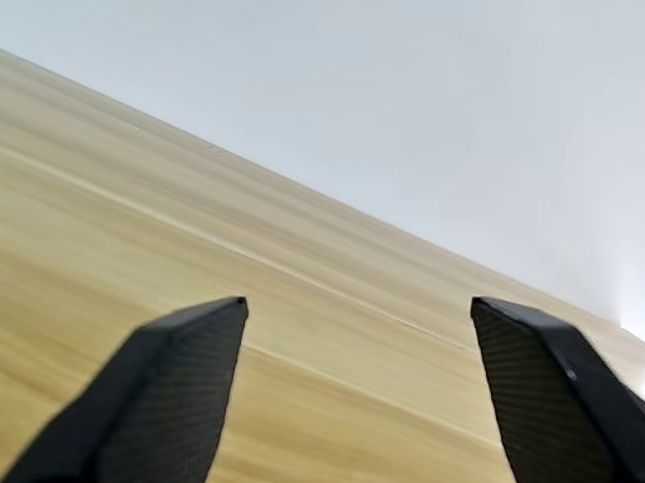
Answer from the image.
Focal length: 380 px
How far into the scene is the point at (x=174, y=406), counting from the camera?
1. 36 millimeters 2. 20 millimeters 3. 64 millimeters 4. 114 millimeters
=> 3
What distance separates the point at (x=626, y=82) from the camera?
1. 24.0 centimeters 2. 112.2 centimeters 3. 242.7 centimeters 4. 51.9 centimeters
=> 4
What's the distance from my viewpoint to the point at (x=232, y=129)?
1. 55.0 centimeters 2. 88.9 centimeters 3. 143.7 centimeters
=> 1
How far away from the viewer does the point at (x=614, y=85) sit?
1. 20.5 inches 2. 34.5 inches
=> 1
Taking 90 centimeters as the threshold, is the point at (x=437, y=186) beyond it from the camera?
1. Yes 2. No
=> 2
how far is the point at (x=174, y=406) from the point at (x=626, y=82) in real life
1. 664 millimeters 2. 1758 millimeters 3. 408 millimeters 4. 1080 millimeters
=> 1
